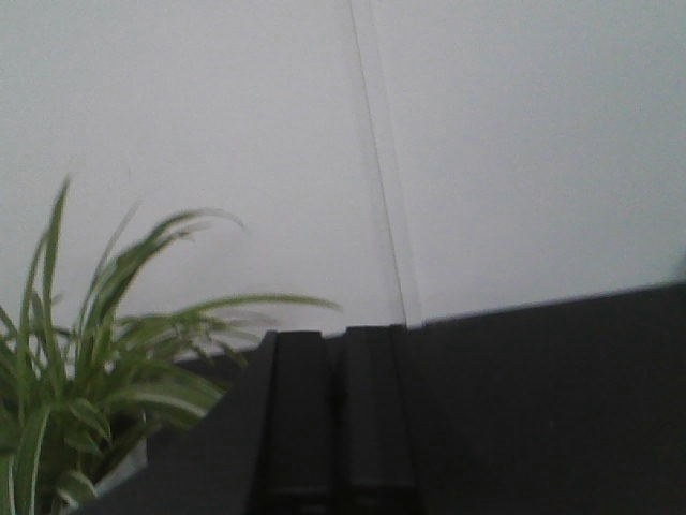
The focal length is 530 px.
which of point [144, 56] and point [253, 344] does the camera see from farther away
point [253, 344]

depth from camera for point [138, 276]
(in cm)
81.3

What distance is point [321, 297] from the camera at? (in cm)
82.9

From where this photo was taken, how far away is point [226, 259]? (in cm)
80.8

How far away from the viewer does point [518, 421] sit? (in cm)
59.6

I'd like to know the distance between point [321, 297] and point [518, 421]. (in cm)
34.2

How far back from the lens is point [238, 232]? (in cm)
79.6

